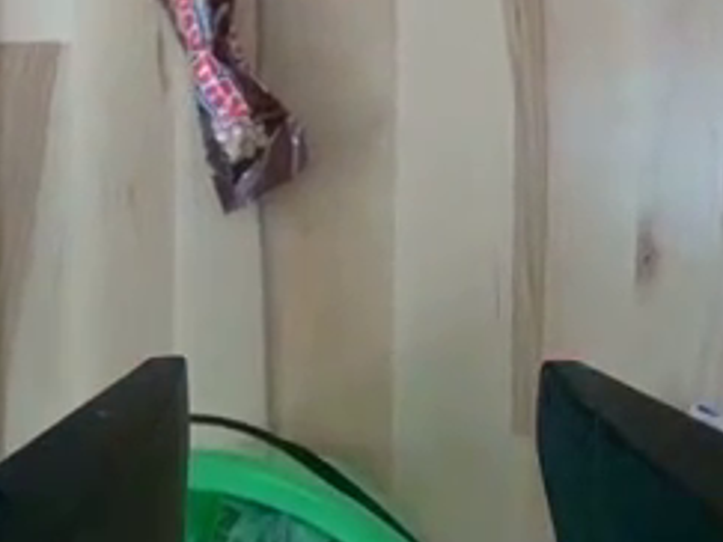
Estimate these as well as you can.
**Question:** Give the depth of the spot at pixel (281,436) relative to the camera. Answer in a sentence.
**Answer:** Measured from the camera, the spot at pixel (281,436) is 38.0 cm away.

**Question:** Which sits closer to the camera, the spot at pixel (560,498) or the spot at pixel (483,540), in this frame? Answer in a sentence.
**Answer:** Of the two, the spot at pixel (560,498) and the spot at pixel (483,540), the one nearest the camera is the spot at pixel (560,498).

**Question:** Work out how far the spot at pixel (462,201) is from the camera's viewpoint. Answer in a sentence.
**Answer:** The spot at pixel (462,201) is at a depth of 36.7 cm.

